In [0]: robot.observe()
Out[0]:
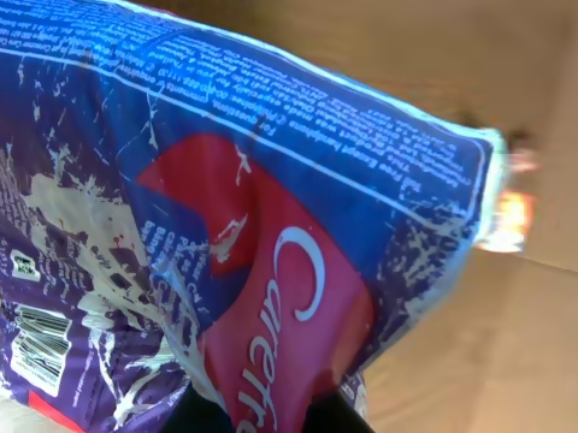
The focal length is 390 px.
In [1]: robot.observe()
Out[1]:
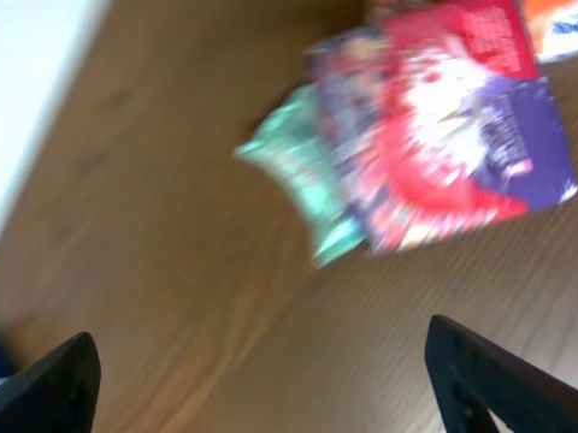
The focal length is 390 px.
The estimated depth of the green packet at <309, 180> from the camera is 286 mm.
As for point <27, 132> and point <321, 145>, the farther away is point <27, 132>.
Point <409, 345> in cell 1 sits 299 mm from the camera.
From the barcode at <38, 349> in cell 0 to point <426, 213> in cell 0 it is 116 mm.
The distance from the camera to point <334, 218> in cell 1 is 289 mm.
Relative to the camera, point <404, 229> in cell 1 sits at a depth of 226 mm.
